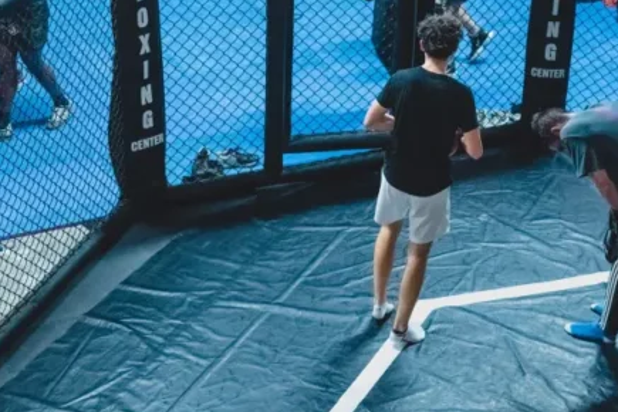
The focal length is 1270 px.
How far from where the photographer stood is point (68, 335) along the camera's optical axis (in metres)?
5.97

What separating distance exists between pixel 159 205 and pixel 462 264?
5.45ft

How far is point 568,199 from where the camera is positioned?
716 centimetres

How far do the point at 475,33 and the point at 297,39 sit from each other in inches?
62.2

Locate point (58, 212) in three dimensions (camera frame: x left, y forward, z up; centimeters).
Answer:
(138, 703, -3)

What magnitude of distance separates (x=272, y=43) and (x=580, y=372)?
2369 mm

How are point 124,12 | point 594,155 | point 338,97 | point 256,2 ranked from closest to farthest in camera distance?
point 594,155 < point 124,12 < point 338,97 < point 256,2

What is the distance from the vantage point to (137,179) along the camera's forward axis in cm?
679

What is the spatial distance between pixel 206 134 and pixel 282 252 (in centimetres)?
228

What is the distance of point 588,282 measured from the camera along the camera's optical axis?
645cm

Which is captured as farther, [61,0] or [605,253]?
[61,0]

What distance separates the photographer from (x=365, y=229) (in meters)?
6.87

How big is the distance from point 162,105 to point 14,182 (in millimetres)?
1362

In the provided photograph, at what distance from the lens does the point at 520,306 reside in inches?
246

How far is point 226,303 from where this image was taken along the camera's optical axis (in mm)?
6215

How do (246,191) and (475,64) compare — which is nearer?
(246,191)

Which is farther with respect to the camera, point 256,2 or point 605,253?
point 256,2

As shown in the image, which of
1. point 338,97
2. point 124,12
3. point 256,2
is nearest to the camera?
point 124,12

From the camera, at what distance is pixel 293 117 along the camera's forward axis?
29.7 feet

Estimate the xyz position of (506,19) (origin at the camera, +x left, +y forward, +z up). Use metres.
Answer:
(-1.68, 10.81, 1.59)

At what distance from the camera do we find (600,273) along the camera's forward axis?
21.4 ft

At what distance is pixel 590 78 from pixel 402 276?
12.7ft

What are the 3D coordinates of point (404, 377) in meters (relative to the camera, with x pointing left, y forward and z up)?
(-0.43, 5.74, -0.77)
